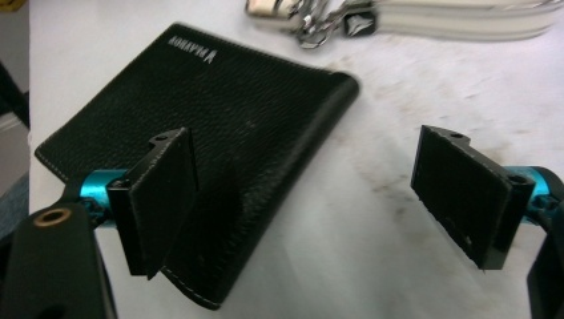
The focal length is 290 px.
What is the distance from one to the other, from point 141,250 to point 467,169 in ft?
0.223

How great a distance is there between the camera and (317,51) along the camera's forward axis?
145 mm

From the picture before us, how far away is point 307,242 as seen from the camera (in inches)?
4.04

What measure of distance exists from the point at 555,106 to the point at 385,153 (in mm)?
64

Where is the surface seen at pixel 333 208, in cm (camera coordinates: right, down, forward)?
(1.9, 1.8, 10.6)

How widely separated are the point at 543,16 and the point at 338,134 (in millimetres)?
102

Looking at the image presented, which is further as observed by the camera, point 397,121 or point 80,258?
point 397,121

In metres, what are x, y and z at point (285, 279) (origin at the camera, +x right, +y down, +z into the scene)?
(0.001, 0.041, 0.098)

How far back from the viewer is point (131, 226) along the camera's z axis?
2.14 inches

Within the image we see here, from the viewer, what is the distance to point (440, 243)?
3.69 inches

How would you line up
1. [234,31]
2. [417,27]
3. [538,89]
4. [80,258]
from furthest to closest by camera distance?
[234,31], [417,27], [538,89], [80,258]

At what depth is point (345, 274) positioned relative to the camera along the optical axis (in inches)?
3.75

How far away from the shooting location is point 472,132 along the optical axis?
109 millimetres

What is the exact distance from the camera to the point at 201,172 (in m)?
0.102

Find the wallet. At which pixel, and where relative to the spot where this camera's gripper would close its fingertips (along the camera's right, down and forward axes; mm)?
[220,126], offset (-34, -20, 4)

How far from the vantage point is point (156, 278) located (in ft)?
0.353

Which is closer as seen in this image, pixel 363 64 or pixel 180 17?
pixel 363 64

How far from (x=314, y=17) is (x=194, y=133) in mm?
79
